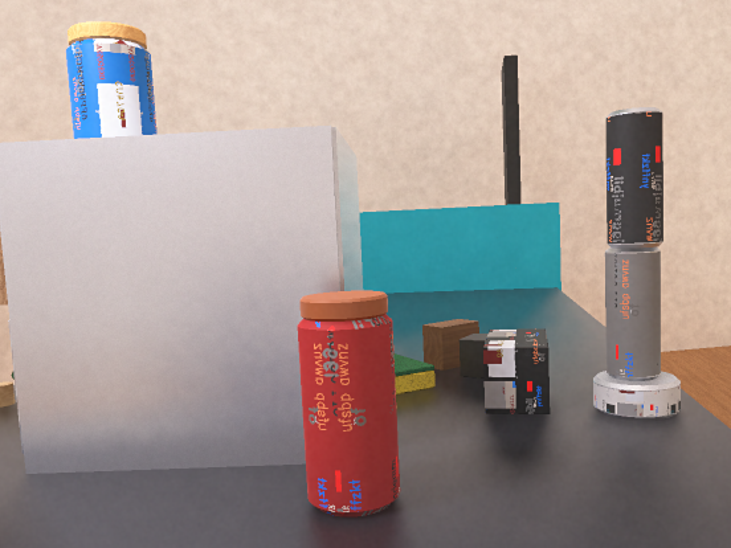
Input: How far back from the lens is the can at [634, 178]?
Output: around 63.5 cm
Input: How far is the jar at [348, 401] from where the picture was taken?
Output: around 45.1 cm
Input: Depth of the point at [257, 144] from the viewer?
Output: around 55.7 cm
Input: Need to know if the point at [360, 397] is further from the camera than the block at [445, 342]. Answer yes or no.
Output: no
